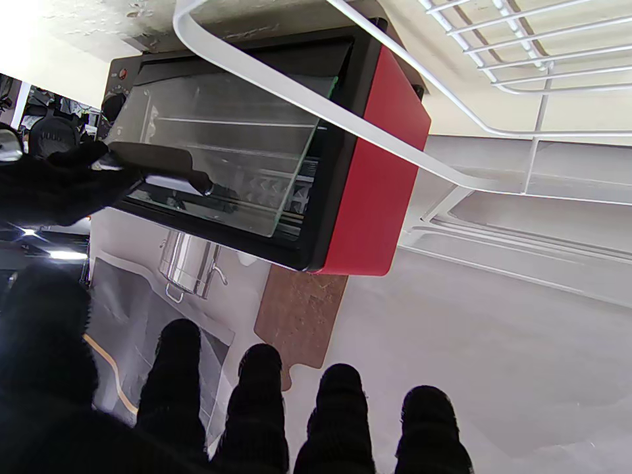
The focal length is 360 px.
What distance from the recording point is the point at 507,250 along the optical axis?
1.590ft

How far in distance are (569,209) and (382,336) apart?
0.28 meters

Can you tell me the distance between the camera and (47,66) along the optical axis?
1.789 ft

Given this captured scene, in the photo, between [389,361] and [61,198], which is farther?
[389,361]

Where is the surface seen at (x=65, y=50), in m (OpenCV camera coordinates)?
(-0.349, -0.262, 0.459)

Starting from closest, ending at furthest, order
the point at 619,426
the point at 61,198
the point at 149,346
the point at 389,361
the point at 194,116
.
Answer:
the point at 61,198 < the point at 194,116 < the point at 619,426 < the point at 389,361 < the point at 149,346

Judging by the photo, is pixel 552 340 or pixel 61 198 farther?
pixel 552 340

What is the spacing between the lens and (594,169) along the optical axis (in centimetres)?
45.6

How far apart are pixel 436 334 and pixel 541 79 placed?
0.33m

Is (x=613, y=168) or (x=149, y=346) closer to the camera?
(x=613, y=168)

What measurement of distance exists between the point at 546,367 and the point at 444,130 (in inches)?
12.15

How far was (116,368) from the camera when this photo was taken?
36.84 inches

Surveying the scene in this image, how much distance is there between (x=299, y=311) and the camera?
602mm

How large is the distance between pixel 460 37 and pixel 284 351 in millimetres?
504

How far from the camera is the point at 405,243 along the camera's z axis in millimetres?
535

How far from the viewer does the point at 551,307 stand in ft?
1.51

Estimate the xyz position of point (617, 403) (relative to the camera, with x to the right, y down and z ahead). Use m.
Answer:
(0.316, 0.176, 0.422)

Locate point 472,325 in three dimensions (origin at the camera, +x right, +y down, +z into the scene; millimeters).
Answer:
(199, 115, 498)

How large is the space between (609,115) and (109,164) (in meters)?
0.42

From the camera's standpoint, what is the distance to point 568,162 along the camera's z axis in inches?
18.38

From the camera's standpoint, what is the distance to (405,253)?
0.55 meters

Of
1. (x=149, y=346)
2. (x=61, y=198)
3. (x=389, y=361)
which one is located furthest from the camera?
(x=149, y=346)

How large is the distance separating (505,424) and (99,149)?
535mm
